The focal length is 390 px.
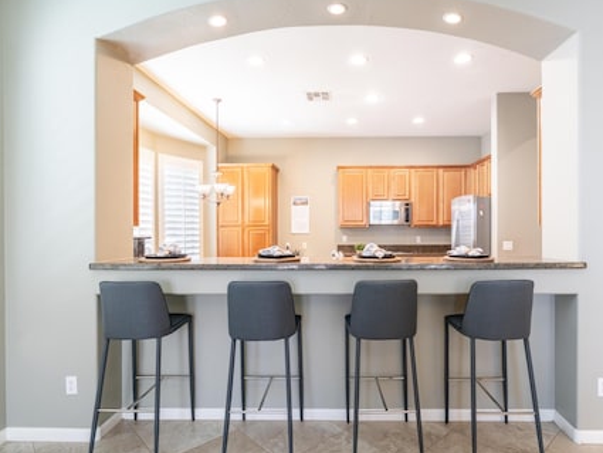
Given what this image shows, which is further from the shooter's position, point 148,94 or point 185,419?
point 148,94

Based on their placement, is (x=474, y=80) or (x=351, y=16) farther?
(x=474, y=80)

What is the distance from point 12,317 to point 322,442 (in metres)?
2.03

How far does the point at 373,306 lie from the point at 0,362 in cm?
225

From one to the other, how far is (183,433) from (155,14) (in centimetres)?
257

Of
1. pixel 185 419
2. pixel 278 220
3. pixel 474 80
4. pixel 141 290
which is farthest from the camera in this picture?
pixel 278 220

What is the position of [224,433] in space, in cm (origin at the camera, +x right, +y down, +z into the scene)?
(-40, 110, 210)

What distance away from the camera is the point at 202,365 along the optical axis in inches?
105

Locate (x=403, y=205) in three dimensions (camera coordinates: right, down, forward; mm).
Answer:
(1685, -343, 6202)

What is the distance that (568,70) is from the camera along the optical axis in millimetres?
2314

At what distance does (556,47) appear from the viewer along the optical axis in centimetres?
241

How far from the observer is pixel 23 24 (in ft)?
8.48

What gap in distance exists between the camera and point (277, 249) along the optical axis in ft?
8.74

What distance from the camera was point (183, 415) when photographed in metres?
2.68

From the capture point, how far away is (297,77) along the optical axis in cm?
418

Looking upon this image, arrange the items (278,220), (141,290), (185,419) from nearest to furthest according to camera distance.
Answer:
(141,290) < (185,419) < (278,220)

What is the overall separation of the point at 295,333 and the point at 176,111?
369 centimetres

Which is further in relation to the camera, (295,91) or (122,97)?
(295,91)

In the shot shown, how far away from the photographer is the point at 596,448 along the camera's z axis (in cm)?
208

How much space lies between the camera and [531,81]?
161 inches

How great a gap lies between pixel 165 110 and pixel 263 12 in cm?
259

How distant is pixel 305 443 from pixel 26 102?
2.66m

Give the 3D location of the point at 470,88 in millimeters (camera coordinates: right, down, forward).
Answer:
(1948, -1575, 4326)
